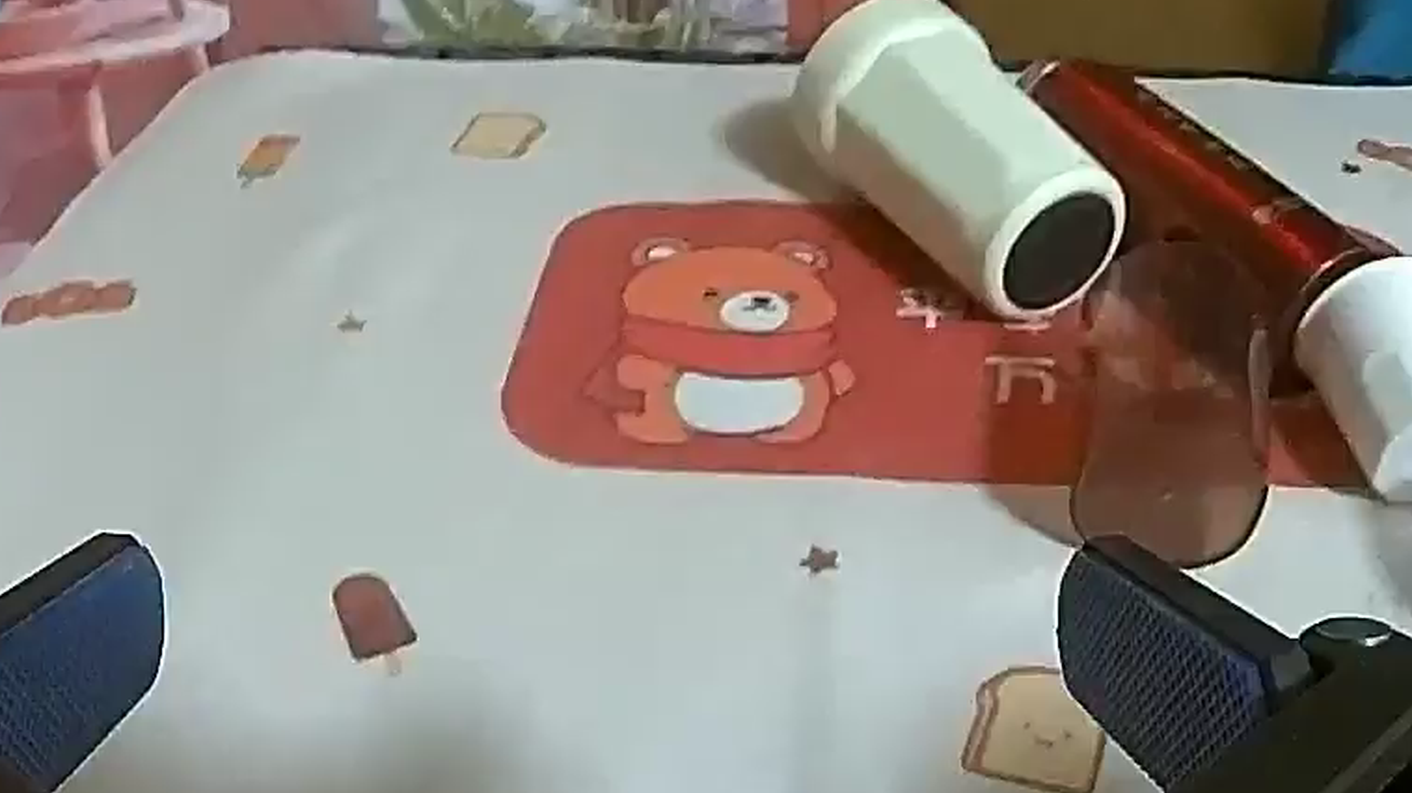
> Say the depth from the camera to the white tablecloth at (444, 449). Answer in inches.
Roughly 19.0 in.
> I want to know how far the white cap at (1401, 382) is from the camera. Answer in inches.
The camera is 16.1 in from the white cap at (1401, 382).
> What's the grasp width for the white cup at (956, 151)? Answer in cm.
About 7.4 cm, judging by the image.
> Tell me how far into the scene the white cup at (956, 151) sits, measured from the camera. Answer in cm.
It's 51.9 cm away.
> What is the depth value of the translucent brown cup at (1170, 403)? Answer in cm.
That's 40.7 cm.
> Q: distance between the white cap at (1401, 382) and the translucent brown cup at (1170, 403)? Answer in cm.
Around 8.9 cm, point to point.
